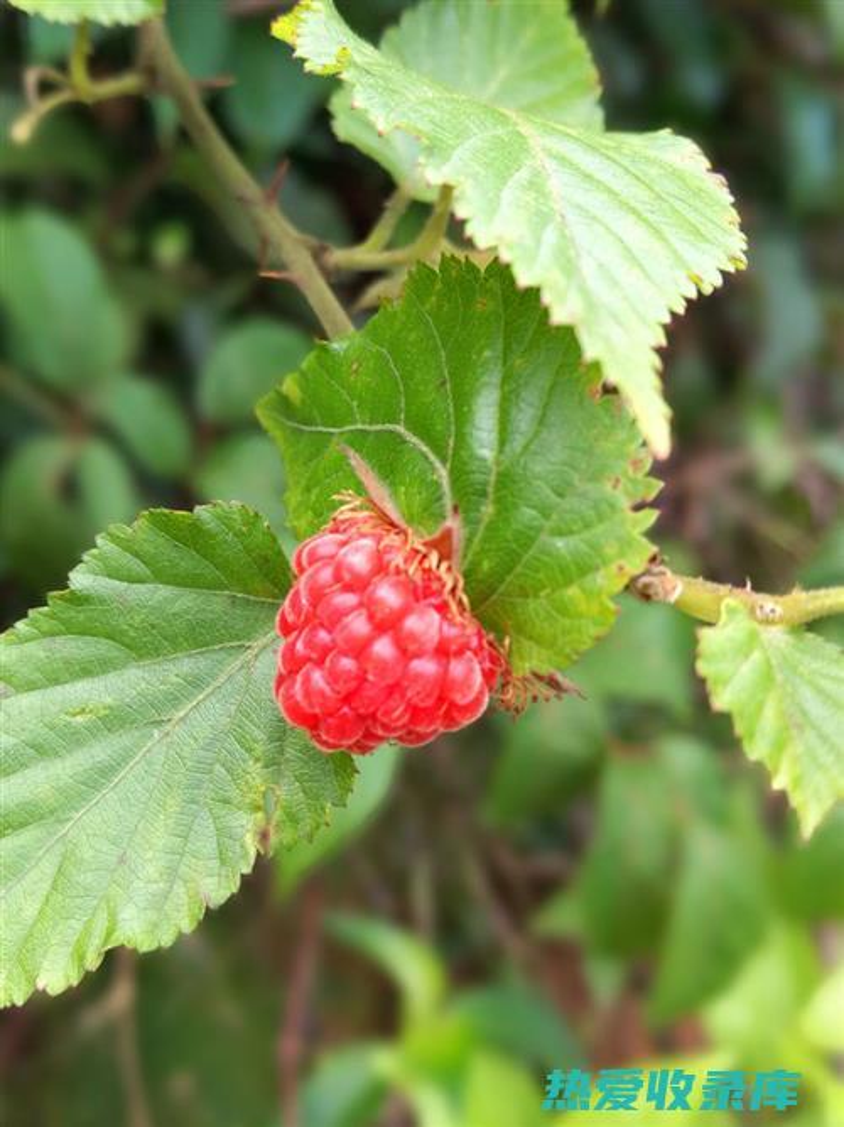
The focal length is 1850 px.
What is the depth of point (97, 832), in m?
0.14
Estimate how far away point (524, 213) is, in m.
0.13
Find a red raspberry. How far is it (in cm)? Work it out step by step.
Position in the image: (378, 639)
Edge pixels: (333, 517), (417, 742)
Apparent size = sqrt((417 - 333)^2 + (742 - 517)^2) = 240 px
True size ≈ 1.7 cm
Depth = focal length * true size / apparent size = 1850 * 1.7 / 240 = 13.1 cm
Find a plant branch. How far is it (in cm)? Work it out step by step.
Position in the image: (242, 179)
Edge pixels: (140, 31), (343, 332)
Apparent size = sqrt((343 - 140)^2 + (332 - 31)^2) = 363 px
True size ≈ 3.3 cm
Depth = focal length * true size / apparent size = 1850 * 3.3 / 363 = 16.8 cm
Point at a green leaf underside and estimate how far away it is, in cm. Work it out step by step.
Position in the image: (478, 451)
Edge pixels: (357, 333), (620, 587)
Apparent size = sqrt((620 - 357)^2 + (587 - 333)^2) = 366 px
True size ≈ 2.7 cm
Depth = focal length * true size / apparent size = 1850 * 2.7 / 366 = 13.6 cm
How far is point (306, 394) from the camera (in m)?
0.14
